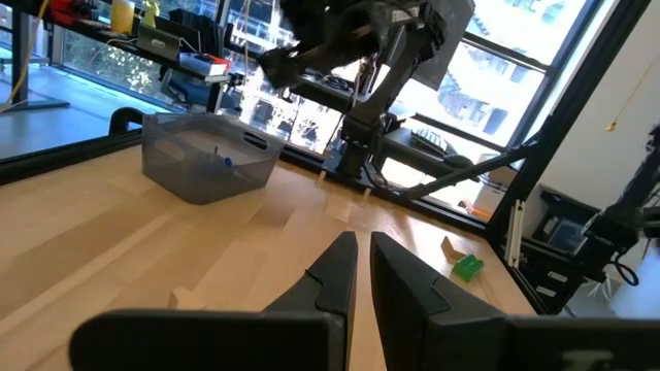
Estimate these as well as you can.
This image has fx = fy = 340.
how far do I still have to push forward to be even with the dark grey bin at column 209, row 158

~34.8 cm

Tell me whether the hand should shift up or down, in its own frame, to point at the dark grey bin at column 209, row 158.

Down

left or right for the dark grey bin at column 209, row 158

Left

